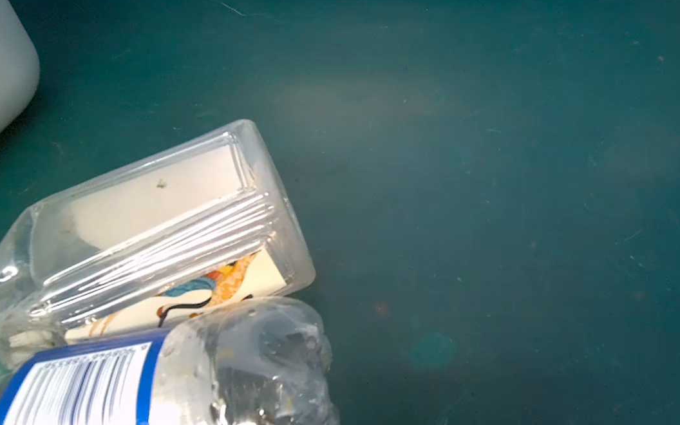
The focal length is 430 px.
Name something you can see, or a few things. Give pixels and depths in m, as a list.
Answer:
- blue-capped bottle (60, 414): 0.120 m

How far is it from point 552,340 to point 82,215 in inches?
7.38

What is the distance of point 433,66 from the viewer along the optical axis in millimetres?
298

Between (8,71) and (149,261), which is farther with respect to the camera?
(8,71)

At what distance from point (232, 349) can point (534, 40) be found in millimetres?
292

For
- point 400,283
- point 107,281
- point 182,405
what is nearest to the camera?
point 182,405

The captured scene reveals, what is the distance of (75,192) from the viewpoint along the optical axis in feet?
0.568

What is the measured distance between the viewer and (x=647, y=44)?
0.293 m

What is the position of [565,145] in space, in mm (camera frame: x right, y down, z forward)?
(131, -36, 240)

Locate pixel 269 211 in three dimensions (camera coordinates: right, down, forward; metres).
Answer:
(-0.025, 0.000, 0.163)

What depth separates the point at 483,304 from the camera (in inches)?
7.32

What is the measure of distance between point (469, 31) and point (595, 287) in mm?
210

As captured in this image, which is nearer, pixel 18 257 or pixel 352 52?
pixel 18 257

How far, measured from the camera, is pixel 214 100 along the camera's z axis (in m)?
0.295

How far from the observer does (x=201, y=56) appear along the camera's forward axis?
1.082 feet

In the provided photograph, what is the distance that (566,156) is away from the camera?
0.236m

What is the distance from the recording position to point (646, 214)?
20.5 cm

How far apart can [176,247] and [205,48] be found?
0.220 m
